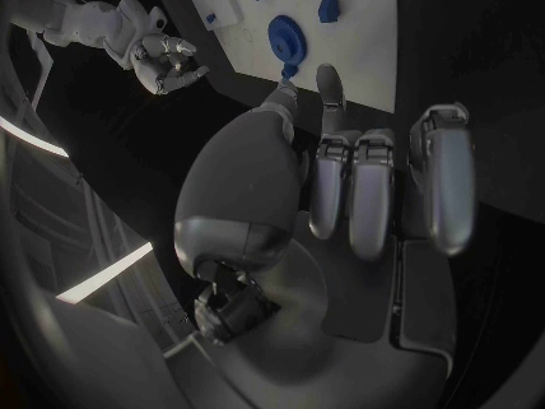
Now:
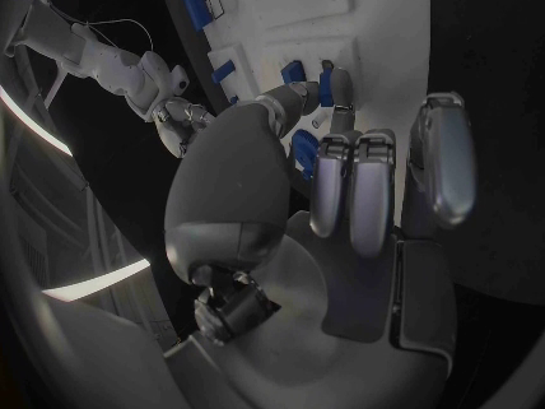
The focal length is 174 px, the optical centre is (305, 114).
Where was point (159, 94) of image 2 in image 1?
[136, 34]
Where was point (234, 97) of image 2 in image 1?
[211, 15]
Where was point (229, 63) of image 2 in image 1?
out of view
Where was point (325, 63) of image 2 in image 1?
out of view
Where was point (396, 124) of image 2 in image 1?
out of view
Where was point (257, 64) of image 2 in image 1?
out of view
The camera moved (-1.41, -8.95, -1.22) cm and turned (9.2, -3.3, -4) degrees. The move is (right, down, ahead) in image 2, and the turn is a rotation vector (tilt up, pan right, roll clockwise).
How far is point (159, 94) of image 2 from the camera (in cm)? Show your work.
Match in image 1: (136, 34)
Lens distortion: too large to triangulate
Depth by eye ≈ 32.6 cm
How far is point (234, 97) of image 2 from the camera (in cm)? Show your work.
Match in image 1: (211, 15)
Lens distortion: too large to triangulate
Depth by eye ≈ 32.2 cm
